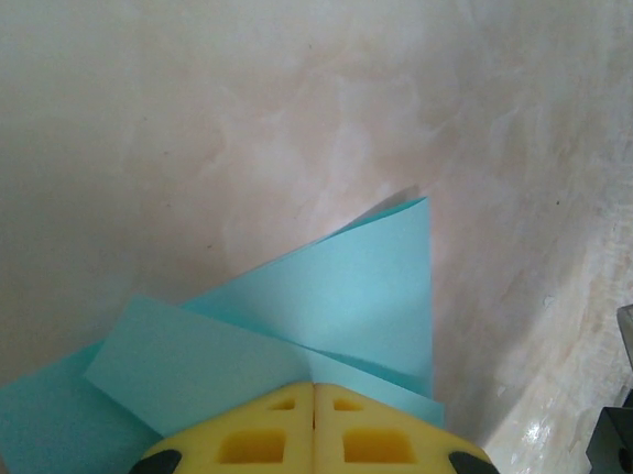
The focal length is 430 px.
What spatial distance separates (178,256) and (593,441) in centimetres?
15.0

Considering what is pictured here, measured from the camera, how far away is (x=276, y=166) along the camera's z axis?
80 millimetres

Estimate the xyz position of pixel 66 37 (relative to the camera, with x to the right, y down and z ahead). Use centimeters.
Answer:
(-3.1, -2.5, 5.3)

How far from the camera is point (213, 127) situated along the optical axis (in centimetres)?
6.9

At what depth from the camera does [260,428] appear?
7.1cm

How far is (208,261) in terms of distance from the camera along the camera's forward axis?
2.86 inches

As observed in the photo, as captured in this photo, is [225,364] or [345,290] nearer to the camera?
[225,364]

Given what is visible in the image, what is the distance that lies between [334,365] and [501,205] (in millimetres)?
90

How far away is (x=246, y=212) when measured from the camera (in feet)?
0.251

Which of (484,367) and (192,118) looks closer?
(192,118)

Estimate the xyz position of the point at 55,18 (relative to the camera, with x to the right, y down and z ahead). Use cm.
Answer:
(-3.2, -2.7, 5.2)

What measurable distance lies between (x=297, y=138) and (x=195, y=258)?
30mm

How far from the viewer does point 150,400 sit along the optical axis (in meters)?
0.066

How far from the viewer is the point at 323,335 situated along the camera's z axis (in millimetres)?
95

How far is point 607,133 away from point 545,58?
101 millimetres

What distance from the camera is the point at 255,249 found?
0.079 meters

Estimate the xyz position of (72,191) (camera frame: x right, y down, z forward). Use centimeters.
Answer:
(-3.2, -0.6, 5.6)

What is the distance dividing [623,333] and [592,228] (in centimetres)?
17.4

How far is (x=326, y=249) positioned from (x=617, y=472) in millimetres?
116

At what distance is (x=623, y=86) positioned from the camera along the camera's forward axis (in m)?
0.237

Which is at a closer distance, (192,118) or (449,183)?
(192,118)

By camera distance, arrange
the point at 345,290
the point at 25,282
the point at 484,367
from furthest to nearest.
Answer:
the point at 484,367 → the point at 345,290 → the point at 25,282

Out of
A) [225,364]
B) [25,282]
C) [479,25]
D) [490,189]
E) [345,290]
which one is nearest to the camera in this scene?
[25,282]
